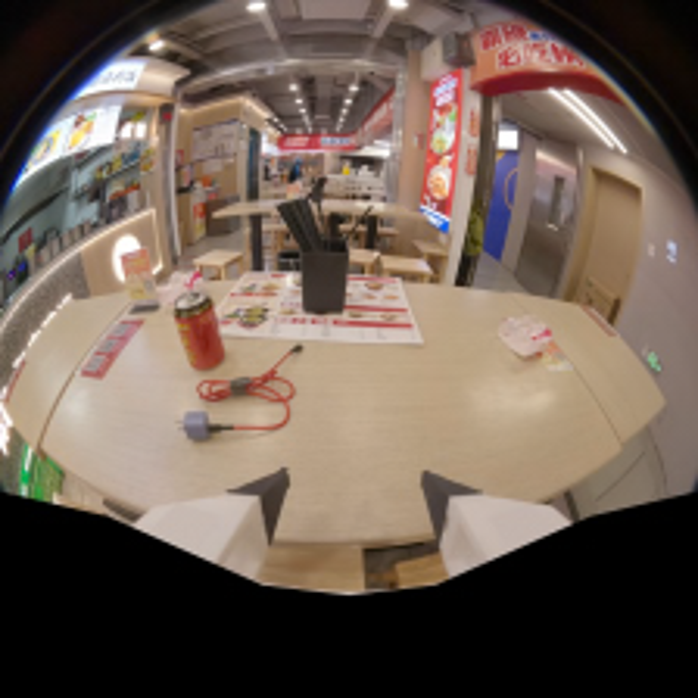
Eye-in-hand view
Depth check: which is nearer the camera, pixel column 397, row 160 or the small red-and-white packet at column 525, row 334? The small red-and-white packet at column 525, row 334.
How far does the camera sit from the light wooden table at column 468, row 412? 34.9 cm.
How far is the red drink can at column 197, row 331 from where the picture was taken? 33.8 cm.
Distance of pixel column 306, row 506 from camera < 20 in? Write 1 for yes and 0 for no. 1
